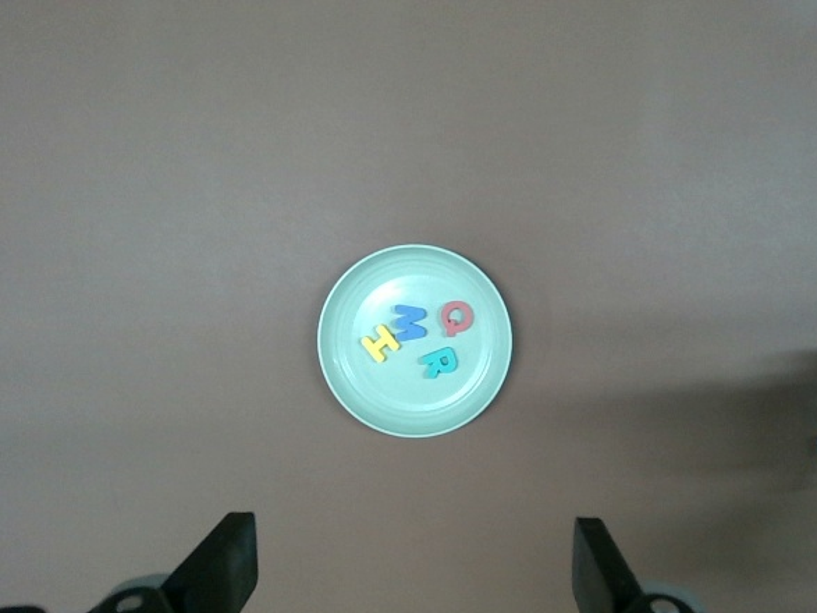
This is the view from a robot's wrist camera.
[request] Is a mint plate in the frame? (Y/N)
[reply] Y.
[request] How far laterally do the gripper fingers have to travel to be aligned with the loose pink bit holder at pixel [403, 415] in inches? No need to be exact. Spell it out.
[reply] Not in view.
